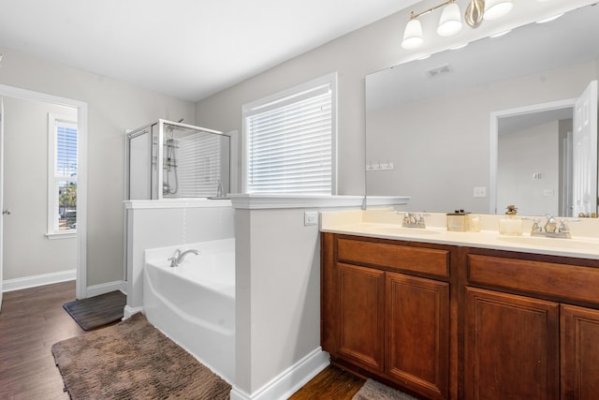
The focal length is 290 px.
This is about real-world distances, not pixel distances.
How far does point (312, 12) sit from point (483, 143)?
5.01ft

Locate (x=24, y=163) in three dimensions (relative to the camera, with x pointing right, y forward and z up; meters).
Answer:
(-3.31, 3.45, 0.44)

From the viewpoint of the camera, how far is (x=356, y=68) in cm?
237

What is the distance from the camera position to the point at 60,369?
5.83ft

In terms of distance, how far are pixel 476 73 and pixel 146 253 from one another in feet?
9.52

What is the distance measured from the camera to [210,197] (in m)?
3.35

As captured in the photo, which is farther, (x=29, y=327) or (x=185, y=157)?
(x=185, y=157)

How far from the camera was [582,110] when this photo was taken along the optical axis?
1.48 metres

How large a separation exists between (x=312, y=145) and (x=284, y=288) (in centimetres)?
156

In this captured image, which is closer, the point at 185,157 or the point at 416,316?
the point at 416,316

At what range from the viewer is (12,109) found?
3.35 metres

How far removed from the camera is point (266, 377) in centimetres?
146

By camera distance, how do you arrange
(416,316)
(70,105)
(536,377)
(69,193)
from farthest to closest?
(69,193)
(70,105)
(416,316)
(536,377)

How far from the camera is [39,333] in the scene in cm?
229

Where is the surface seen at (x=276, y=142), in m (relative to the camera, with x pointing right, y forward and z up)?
(-0.25, 3.08, 0.62)

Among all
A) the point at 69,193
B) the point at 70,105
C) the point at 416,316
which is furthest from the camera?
the point at 69,193

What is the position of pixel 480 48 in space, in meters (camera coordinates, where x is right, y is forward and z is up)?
(1.12, 1.77, 0.94)

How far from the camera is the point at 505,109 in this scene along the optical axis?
1680 mm

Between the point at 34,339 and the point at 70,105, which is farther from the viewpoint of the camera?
the point at 70,105

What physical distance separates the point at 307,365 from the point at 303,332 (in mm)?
203

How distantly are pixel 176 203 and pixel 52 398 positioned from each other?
1679mm

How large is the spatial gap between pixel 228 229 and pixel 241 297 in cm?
195

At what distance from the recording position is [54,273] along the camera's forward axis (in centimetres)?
365
